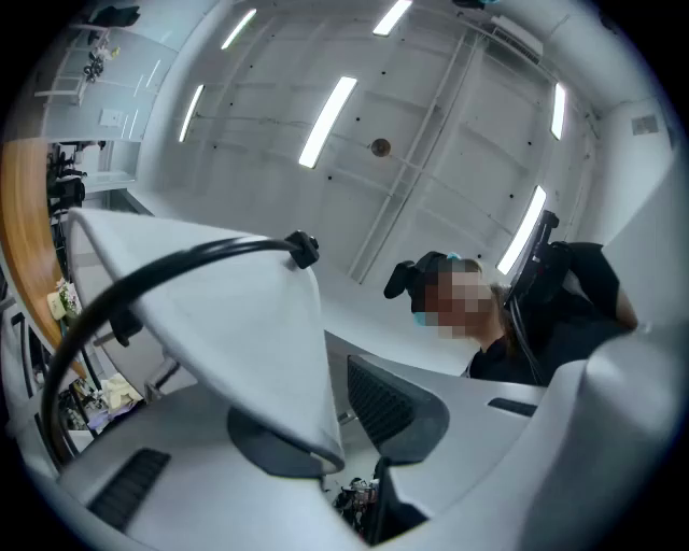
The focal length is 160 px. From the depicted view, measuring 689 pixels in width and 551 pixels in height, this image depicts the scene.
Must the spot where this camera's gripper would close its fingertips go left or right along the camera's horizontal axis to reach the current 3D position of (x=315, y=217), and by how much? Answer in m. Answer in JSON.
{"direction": "left", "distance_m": 0.444}

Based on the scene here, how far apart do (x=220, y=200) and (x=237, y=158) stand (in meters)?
0.94

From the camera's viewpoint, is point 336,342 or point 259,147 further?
point 259,147

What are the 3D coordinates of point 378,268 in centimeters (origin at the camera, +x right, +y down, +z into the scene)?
(49.2, -9.7, 223.8)

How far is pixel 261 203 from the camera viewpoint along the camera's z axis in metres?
2.65

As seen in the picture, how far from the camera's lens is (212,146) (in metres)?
2.41

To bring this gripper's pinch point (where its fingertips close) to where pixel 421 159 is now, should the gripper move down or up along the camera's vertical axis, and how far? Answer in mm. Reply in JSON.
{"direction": "up", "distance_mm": 1533}

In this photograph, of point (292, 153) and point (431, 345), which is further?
point (292, 153)

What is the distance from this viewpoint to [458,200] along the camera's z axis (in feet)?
5.92

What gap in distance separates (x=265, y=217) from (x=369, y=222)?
6.144 ft

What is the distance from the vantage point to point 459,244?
77.87 inches

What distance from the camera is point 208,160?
2.52 metres

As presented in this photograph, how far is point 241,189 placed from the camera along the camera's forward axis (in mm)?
2630

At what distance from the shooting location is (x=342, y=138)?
1.87 metres

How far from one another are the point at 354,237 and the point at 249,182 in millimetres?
2283

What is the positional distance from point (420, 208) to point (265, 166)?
2.68 metres

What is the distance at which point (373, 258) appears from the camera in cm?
222.0

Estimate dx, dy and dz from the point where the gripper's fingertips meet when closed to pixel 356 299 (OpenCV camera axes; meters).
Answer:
(0.172, 0.269, 2.012)

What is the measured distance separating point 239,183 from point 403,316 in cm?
373.5

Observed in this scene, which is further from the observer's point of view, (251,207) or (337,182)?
(251,207)

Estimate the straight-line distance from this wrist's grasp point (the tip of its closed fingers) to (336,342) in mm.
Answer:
1456

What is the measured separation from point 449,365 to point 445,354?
0.15m

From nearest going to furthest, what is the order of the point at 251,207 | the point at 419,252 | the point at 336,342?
1. the point at 336,342
2. the point at 419,252
3. the point at 251,207

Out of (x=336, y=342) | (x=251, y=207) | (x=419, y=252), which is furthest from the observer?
(x=251, y=207)

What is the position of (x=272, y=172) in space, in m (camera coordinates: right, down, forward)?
(-1.228, -1.799, 2.432)

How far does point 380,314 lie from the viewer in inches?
79.86

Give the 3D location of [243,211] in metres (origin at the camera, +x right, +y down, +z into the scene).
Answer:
(-1.929, -1.245, 2.750)
